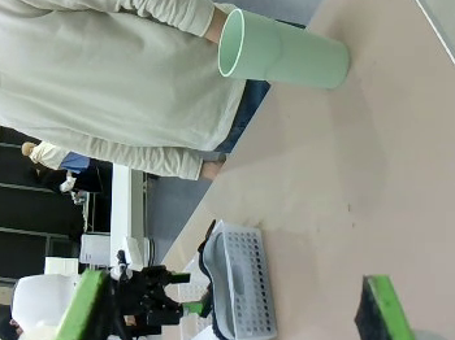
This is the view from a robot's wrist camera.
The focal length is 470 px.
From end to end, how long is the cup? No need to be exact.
17 cm
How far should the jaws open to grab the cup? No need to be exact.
7 cm
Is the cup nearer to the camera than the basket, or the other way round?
the cup
